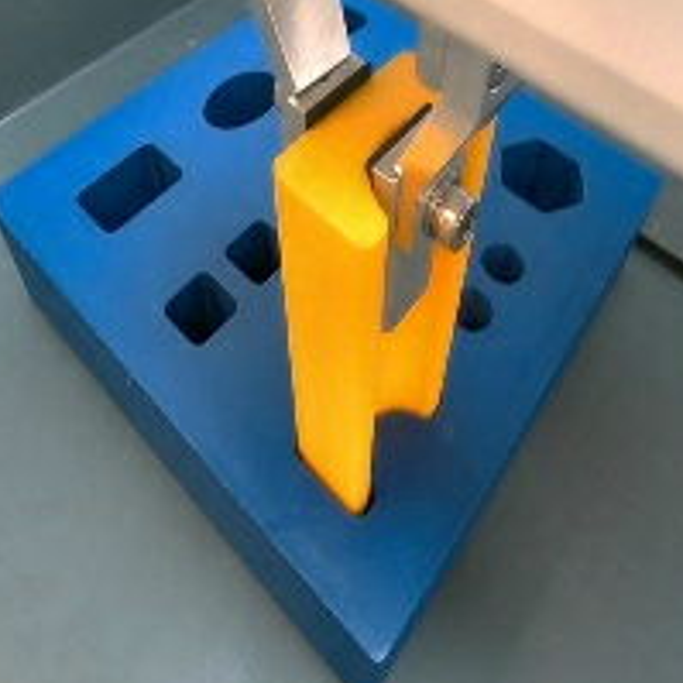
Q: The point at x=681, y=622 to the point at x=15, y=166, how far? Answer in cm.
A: Approx. 39.3 cm
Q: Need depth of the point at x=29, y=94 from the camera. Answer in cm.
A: Approx. 35.7 cm
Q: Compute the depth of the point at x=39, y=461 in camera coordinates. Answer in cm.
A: Approx. 23.3 cm
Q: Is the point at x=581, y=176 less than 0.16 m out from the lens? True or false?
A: False
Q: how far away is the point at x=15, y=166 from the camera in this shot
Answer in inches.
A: Approx. 12.9 in
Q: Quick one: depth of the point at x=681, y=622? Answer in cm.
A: Approx. 21.2 cm
